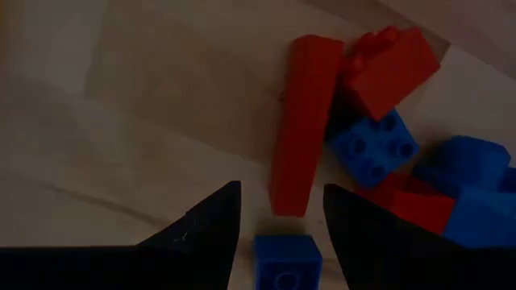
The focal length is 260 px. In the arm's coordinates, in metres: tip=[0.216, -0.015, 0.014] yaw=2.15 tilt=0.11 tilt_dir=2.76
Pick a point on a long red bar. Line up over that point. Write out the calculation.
Long red bar: pixel (300, 125)
Spot straight below the gripper: (283, 183)
Error right in the image ≈ 0.006 m
Error up in the image ≈ 0.026 m
Image right, in the arm's axes = (cos(yaw), sin(yaw)) = (cos(2.15), sin(2.15)) = (-0.547, 0.837)
Image up, in the arm's axes = (-sin(yaw), cos(yaw)) = (-0.837, -0.547)
Move = error right × image right + error up × image up = 0.006 × (-0.547, 0.837) + 0.026 × (-0.837, -0.547) = (-0.025, -0.009) m
Target = tip + move = (0.216, -0.015) + (-0.025, -0.009) = (0.191, -0.024) m
Length of the move = √((-0.025)² + (-0.009)²) = 0.027 m
Already lined up (within 0.02 m)? 0.027 ≥ 0.02, so no
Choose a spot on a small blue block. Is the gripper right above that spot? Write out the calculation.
Small blue block: pixel (288, 258)
Spot straight below the gripper: (283, 183)
Error right in the image ≈ 0.003 m
Error up in the image ≈ -0.040 m
Image right, in the arm's axes = (cos(yaw), sin(yaw)) = (cos(2.15), sin(2.15)) = (-0.547, 0.837)
Image up, in the arm's axes = (-sin(yaw), cos(yaw)) = (-0.837, -0.547)
Move = error right × image right + error up × image up = 0.003 × (-0.547, 0.837) + (-0.040) × (-0.837, -0.547) = (0.032, 0.024) m
Target = tip + move = (0.216, -0.015) + (0.032, 0.024) = (0.248, 0.009) m
Length of the move = √(0.032² + 0.024²) = 0.040 m
Lined up (within 0.02 m)? 0.040 ≥ 0.02, so no
